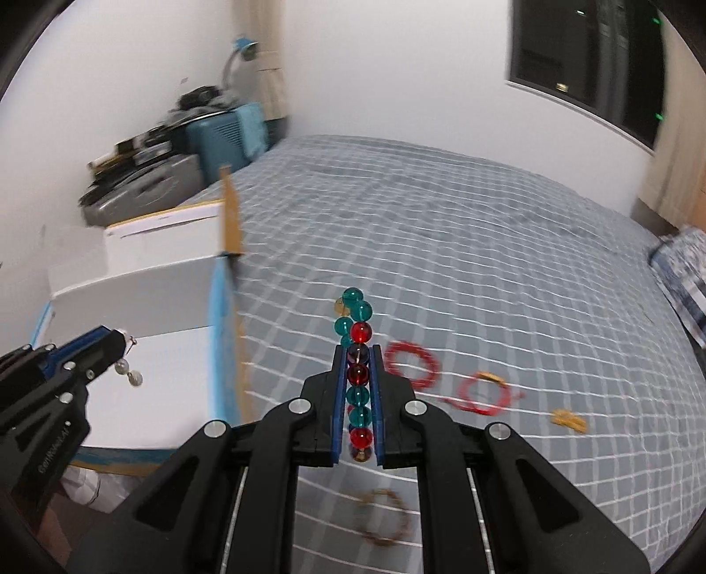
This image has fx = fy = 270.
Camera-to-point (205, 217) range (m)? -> 0.482 meters
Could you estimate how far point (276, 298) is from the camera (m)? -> 0.418 meters
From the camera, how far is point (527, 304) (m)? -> 0.440 meters
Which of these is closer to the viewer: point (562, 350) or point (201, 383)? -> point (201, 383)
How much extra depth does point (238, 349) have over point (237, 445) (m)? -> 0.246 meters
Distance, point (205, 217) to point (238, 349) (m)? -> 0.328 meters
